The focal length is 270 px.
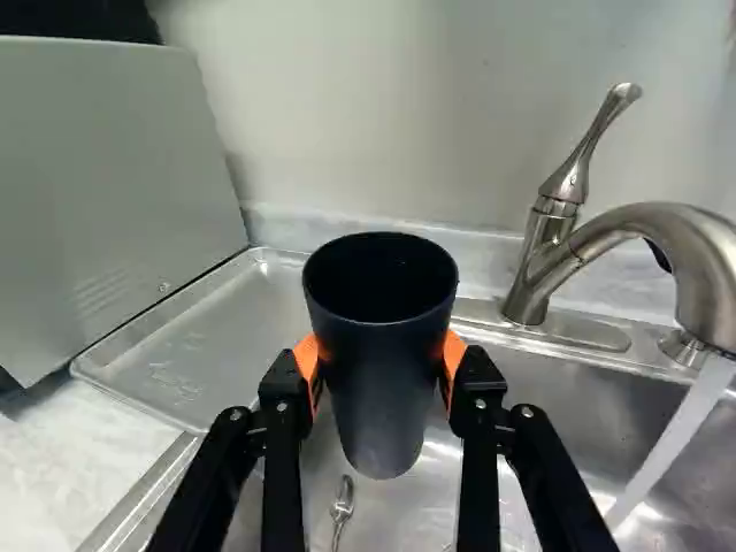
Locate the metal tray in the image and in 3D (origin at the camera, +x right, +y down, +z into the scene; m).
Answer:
[197,346], at (-0.233, 0.076, 0.352)

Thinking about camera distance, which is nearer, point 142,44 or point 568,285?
point 142,44

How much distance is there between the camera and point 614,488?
1.219 feet

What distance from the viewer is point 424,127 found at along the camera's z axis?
0.388 metres

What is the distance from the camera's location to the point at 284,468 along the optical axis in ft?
0.323

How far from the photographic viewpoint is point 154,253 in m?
0.363

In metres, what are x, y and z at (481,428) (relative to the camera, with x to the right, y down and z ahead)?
(0.042, 0.058, 0.113)

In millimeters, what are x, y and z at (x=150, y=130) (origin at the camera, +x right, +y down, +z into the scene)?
(-280, -192, 330)

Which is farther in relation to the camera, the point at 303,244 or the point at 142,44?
the point at 303,244

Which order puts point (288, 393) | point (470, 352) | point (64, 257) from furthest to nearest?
point (64, 257), point (470, 352), point (288, 393)

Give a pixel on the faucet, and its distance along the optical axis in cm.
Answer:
(644, 231), 17.5 cm

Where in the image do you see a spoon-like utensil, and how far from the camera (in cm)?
[342,506], 37.6 cm

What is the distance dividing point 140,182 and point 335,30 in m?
0.317

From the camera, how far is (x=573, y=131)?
342 millimetres

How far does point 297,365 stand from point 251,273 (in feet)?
1.360

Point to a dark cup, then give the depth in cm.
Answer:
[384,398], 13.9 cm

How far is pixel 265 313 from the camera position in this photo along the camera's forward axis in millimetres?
408

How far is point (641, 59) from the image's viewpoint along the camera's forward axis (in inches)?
11.35

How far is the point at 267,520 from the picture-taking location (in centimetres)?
8.3

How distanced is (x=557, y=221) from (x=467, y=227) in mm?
157

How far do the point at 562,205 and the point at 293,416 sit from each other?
1.036ft
